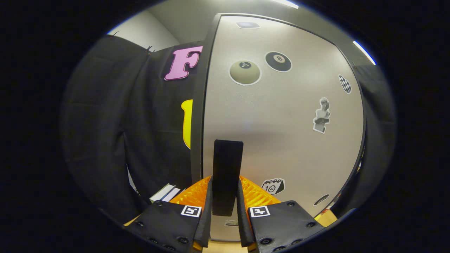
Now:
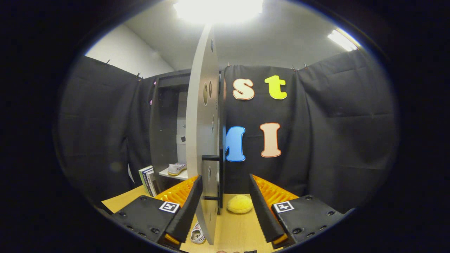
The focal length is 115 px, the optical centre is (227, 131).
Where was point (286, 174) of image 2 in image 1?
hidden
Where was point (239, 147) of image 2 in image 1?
hidden
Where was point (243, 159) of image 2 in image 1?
hidden
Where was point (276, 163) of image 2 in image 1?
hidden
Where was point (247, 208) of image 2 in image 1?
hidden
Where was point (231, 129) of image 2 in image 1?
hidden
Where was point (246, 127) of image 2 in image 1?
hidden
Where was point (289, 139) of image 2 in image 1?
hidden
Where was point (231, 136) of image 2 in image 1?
hidden
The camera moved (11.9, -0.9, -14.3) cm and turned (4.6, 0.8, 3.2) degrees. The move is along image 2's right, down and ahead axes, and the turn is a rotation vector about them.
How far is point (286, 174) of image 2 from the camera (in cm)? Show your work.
Same point in image 1: hidden, so can't triangulate
Depth ≈ 77.5 cm
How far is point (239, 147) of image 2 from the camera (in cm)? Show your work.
Same point in image 1: hidden, so can't triangulate
Depth ≈ 85.7 cm
